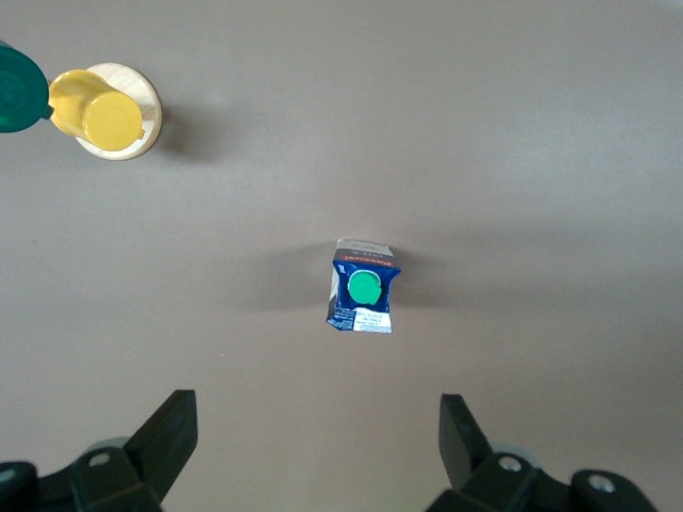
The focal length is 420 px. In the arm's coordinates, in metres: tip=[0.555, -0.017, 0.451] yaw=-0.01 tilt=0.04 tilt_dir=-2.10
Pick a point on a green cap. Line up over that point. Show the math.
Green cap: at (364, 282)
Where the gripper would land: (339, 290)
Offset right in the picture ~ 0.025 m
Offset up in the picture ~ 0.009 m
Picture right, in the arm's axes = (cos(yaw), sin(yaw)) = (cos(-0.01), sin(-0.01)) = (1.000, -0.010)
Picture up, in the arm's axes = (-sin(yaw), cos(yaw)) = (0.010, 1.000)
Move = offset right * picture right + offset up * picture up = 0.025 * (1.000, -0.010) + 0.009 * (0.010, 1.000) = (0.025, 0.009) m
Target = tip + move = (0.555, -0.017) + (0.025, 0.009) = (0.580, -0.008) m
Distance to move = sqrt(0.025**2 + 0.009**2) = 0.027 m
Lined up to begin with (within 0.02 m)? 0.027 >= 0.02, so no
